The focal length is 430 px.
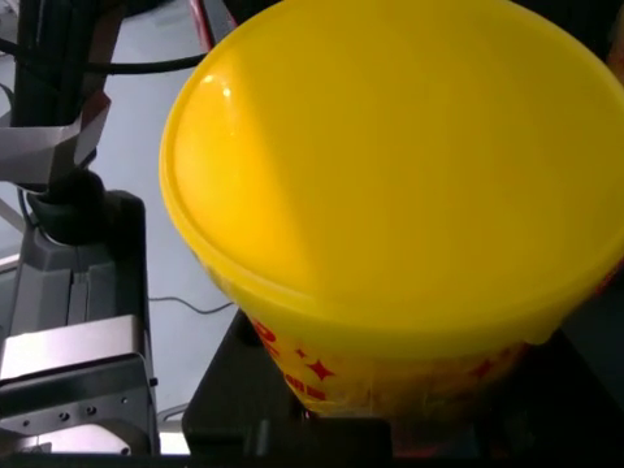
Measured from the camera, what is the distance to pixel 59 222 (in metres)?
0.58

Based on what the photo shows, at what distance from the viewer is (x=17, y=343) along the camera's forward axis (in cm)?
52.3

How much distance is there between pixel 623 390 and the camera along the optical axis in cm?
25.6

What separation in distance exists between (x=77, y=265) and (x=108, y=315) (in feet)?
0.32

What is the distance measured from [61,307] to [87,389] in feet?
0.37

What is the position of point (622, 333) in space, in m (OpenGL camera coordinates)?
(0.217, -0.070, -0.277)

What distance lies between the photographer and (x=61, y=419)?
0.49 meters

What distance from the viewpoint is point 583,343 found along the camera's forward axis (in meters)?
0.28

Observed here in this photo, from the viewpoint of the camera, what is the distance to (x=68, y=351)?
51.2cm

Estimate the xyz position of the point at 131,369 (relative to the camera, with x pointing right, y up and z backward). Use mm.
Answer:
(-211, -160, -513)

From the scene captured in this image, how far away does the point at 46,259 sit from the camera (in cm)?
60.0

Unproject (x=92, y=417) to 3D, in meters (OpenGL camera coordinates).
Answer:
(-0.249, -0.210, -0.498)

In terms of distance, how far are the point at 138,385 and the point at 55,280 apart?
18.9cm

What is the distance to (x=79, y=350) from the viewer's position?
51.2 centimetres

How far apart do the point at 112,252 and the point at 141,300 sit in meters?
0.09

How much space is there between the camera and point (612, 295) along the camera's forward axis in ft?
0.96
